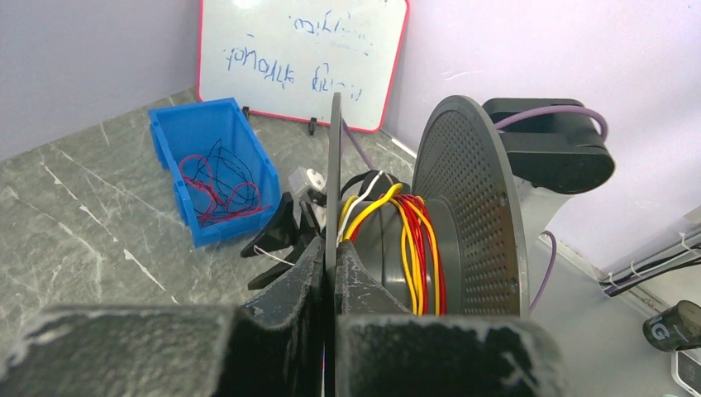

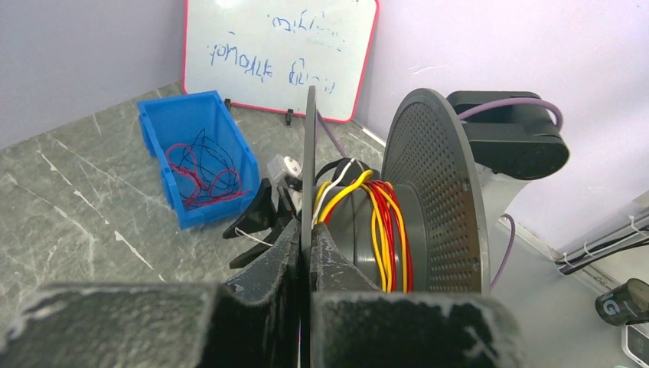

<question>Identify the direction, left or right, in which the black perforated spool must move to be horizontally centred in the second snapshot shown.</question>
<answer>left</answer>
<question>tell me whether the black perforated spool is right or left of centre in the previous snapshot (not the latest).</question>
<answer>right</answer>
